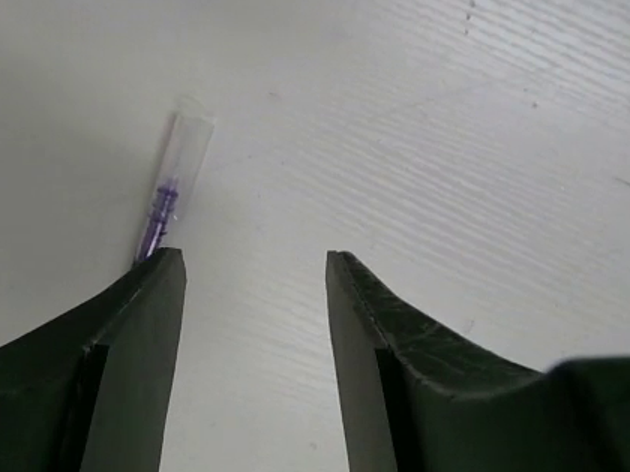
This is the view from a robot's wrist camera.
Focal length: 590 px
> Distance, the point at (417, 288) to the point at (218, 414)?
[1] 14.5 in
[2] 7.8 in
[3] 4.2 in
3
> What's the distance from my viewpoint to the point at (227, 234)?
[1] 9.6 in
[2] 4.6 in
1
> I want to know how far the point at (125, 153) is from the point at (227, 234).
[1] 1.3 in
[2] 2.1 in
2
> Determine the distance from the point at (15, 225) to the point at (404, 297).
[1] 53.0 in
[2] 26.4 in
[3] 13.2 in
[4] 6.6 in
4
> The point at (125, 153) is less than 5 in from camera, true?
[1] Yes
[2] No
2
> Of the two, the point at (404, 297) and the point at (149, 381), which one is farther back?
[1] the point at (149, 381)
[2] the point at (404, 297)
2
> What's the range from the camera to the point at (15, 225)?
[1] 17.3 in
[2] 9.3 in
2
